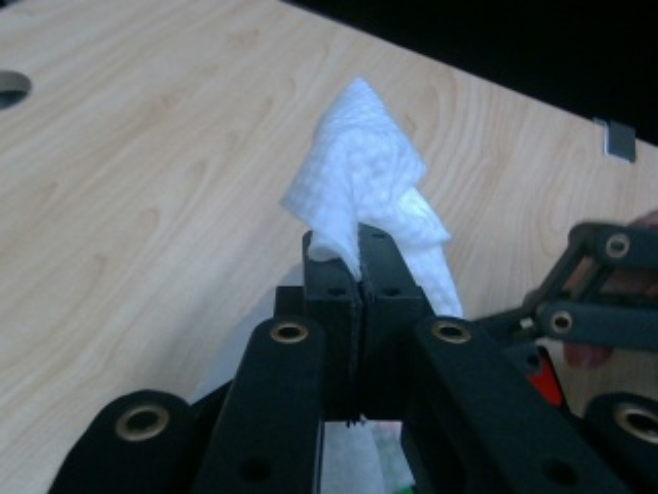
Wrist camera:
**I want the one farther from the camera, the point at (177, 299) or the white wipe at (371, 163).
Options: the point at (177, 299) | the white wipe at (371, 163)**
the point at (177, 299)

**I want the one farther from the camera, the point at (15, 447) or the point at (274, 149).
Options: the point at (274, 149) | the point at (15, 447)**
the point at (274, 149)

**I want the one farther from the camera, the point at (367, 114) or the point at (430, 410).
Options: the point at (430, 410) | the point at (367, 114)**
the point at (367, 114)

